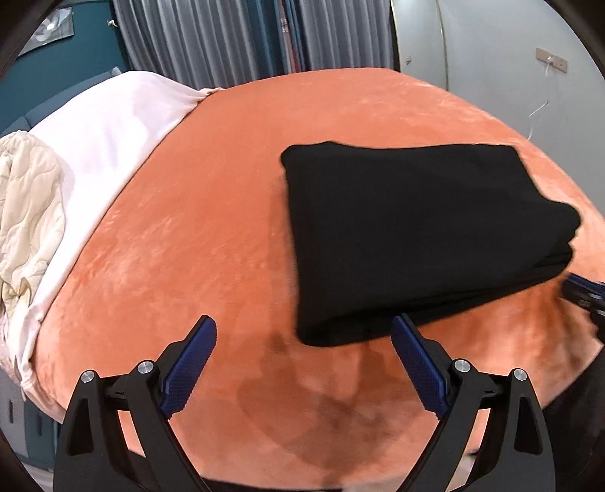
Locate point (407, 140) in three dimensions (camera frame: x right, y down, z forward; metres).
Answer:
(0.180, -0.199, 0.351)

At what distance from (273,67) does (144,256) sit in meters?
2.09

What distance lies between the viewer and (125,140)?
1.674 feet

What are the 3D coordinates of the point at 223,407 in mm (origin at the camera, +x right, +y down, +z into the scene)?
(-58, 109, 133)

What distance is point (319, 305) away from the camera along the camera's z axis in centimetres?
13.4

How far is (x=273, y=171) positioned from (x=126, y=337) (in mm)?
288

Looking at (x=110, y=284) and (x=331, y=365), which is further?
(x=110, y=284)

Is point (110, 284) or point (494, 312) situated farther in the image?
point (110, 284)

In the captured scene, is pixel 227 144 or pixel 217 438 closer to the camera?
pixel 217 438

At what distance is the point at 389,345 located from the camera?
0.15 meters

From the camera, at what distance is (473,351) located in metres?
0.13

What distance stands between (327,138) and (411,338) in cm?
38.4

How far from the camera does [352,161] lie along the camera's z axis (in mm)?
206

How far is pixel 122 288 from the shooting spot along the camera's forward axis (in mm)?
221

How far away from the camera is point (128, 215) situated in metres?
0.34

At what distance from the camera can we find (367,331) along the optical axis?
0.483 ft

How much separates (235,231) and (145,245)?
0.14 m

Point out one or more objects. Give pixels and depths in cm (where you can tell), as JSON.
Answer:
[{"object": "orange blanket", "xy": [211, 234], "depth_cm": 25.4}, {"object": "cream quilt", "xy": [27, 212]}, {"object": "black pants", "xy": [423, 234], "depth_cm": 14.6}, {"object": "white sheet", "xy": [113, 128]}, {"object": "white wall", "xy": [510, 56]}]
